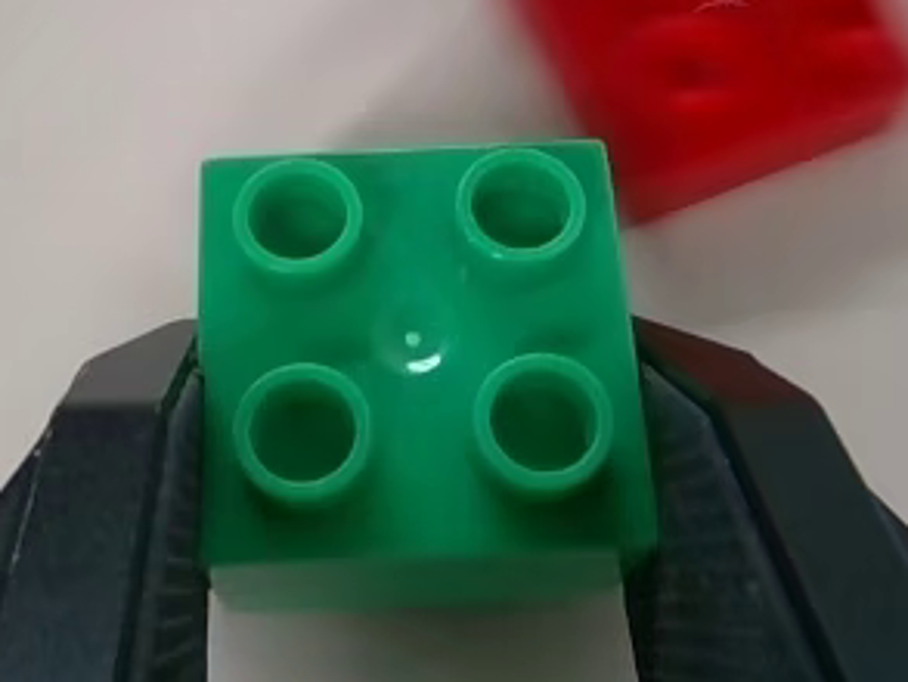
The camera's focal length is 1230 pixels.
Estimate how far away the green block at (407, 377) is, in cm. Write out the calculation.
Real size ≈ 3.0 cm
Edge pixels: (207, 387), (637, 366)
Apparent size = √((637 − 207)² + (387 − 366)²) = 431 px
Distance = focal length × real size / apparent size = 1230 × 3.0 / 431 = 8.6 cm
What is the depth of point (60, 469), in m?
0.071
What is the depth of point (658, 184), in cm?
10.8
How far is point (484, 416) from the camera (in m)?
0.080
